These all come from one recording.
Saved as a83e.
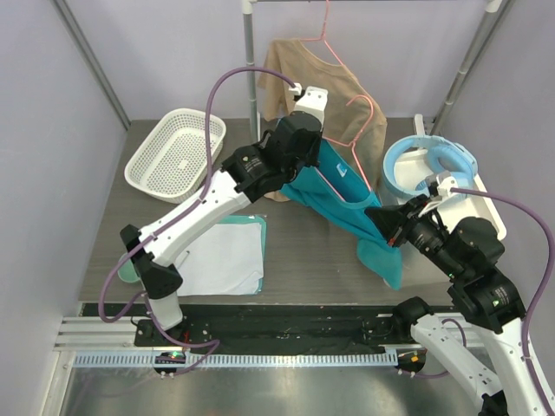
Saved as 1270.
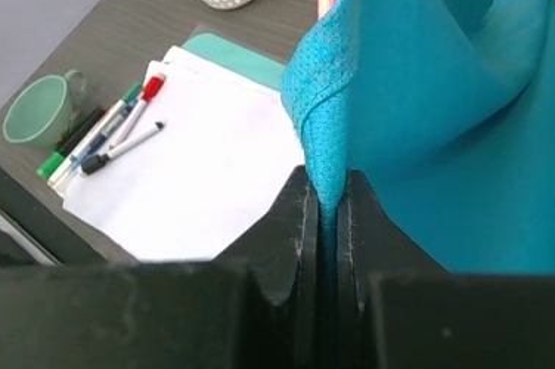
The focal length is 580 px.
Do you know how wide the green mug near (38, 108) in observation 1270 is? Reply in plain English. Close to 115 millimeters.
